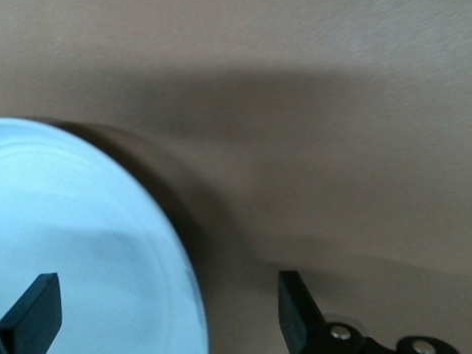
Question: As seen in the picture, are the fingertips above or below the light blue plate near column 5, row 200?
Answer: Below

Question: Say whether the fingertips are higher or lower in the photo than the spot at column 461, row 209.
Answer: Lower

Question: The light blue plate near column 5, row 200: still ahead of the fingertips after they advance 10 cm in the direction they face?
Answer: No

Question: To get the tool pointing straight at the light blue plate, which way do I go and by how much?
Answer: Left by 9 cm / up by 2 cm

